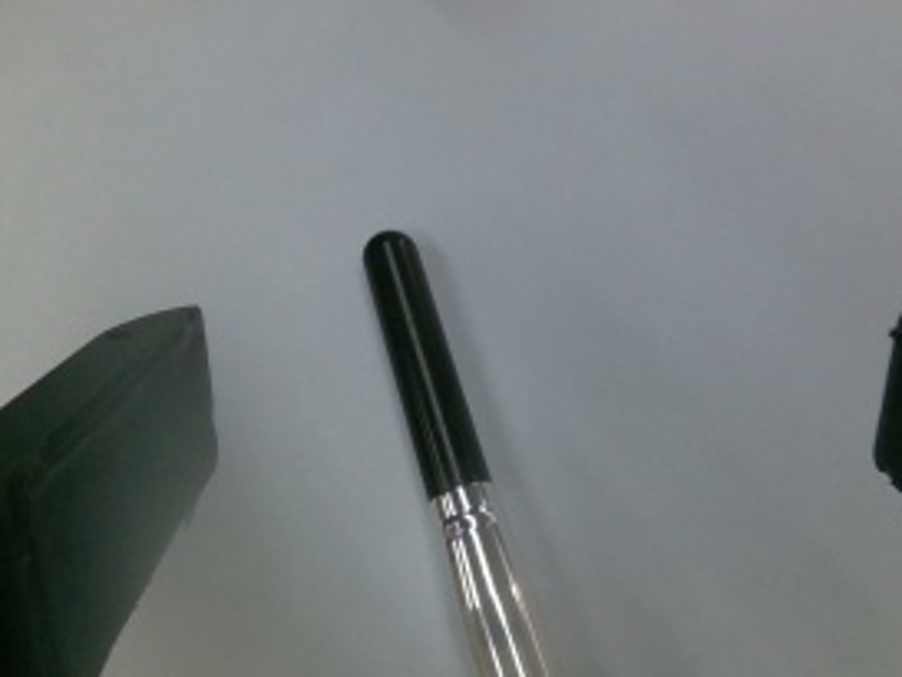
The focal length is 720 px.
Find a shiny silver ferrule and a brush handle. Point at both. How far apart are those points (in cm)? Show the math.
Shiny silver ferrule: pixel (493, 576), depth ≈ 17.2 cm
Brush handle: pixel (424, 378), depth ≈ 18.7 cm
Gap in the image plane ≈ 4.9 cm
Depth gap = 18.7 − 17.2 = 1.5 cm
Total distance = √(gap in the image plane² + depth gap²) = √(4.9² + 1.5²) = 5.1 cm
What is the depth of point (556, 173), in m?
0.23
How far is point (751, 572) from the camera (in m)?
0.17
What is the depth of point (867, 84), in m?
0.23
